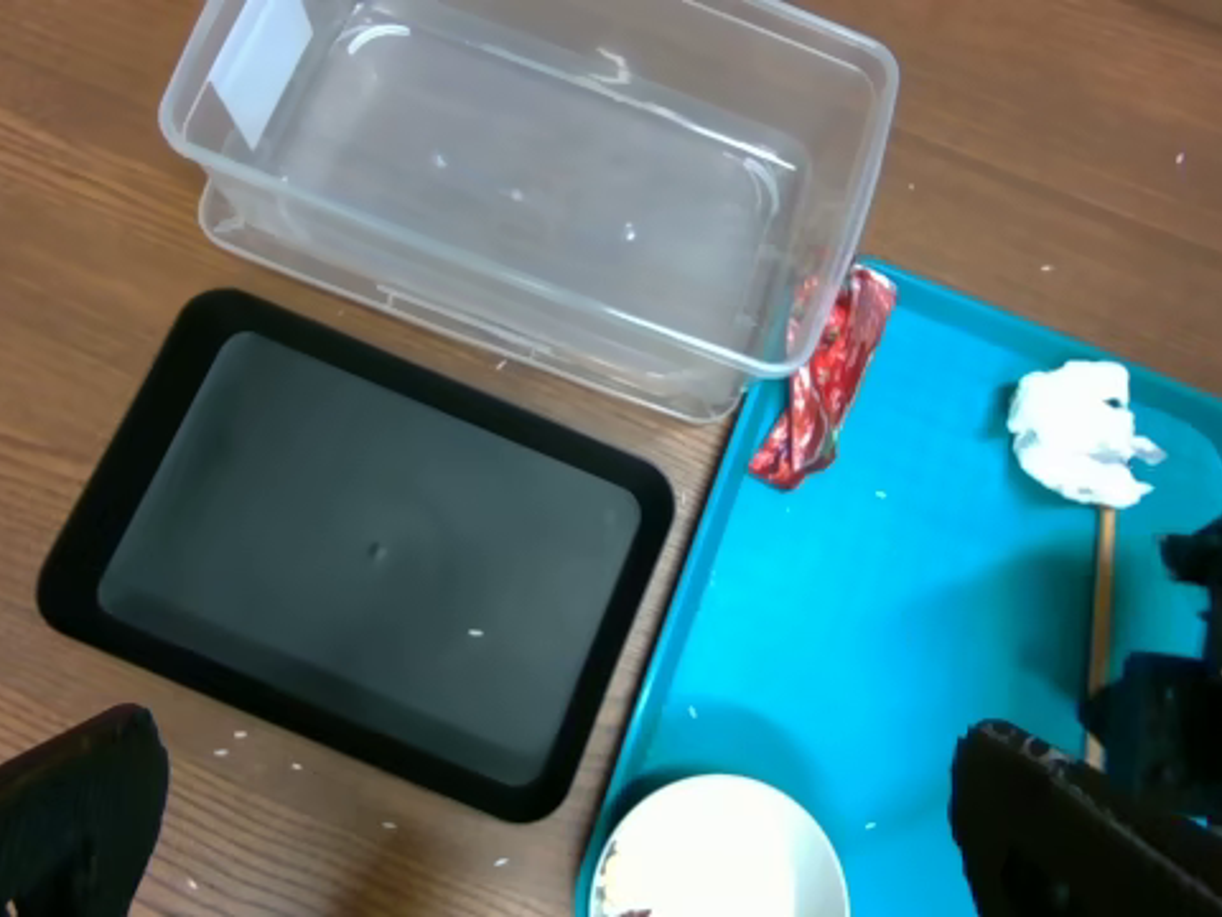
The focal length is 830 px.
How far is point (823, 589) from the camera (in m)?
0.449
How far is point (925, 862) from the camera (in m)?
0.427
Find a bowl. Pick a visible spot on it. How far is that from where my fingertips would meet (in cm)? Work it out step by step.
Where the fingertips would meet: pixel (553, 754), depth ≈ 9.5 cm
Bowl: pixel (721, 852), depth ≈ 40.7 cm
Ahead = object depth - fingertip depth = 40.7 - 9.5 = 31.2 cm
Right of the fingertips ≈ 8.0 cm
Down from the fingertips ≈ 15.9 cm
Distance = √(ahead² + right² + down²) = √(31.2² + 8.0² + 15.9²) = 35.9 cm
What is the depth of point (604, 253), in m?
0.474
